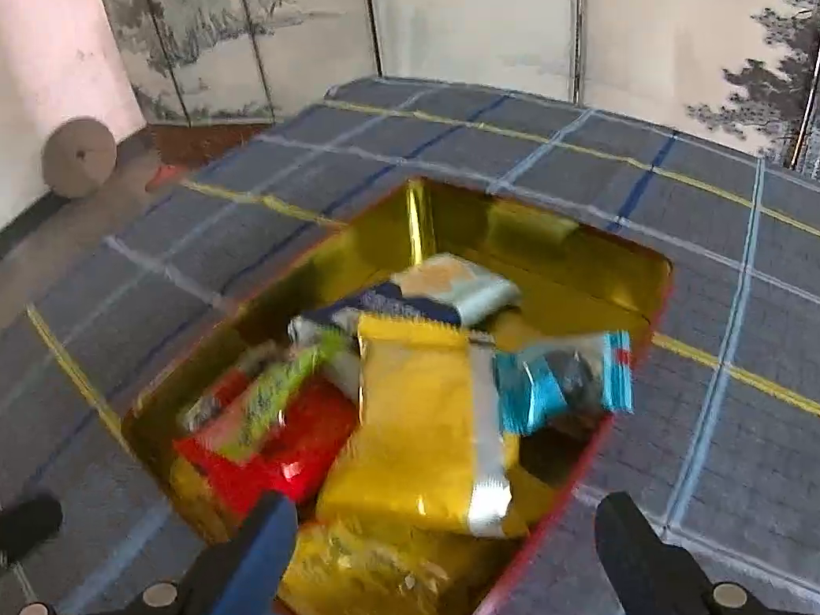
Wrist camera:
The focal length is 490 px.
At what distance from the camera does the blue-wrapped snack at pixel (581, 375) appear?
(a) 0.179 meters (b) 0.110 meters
(a) 0.179 meters
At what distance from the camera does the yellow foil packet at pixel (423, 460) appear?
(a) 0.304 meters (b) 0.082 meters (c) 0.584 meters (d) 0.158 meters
(d) 0.158 meters
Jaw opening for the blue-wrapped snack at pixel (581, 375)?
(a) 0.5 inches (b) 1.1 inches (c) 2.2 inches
(b) 1.1 inches
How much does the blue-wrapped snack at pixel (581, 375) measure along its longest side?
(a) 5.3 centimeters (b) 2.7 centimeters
(a) 5.3 centimeters
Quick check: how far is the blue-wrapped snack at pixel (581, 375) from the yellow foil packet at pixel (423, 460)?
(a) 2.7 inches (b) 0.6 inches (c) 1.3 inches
(a) 2.7 inches
